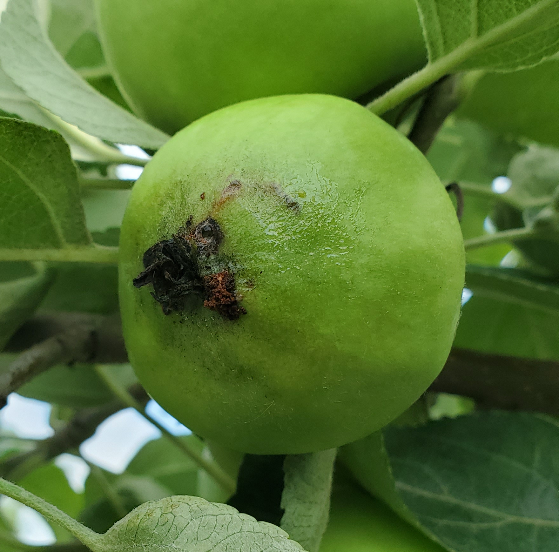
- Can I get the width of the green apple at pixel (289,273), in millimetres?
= 51
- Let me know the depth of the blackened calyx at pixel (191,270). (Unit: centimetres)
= 14
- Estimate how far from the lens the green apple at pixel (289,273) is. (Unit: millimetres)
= 135
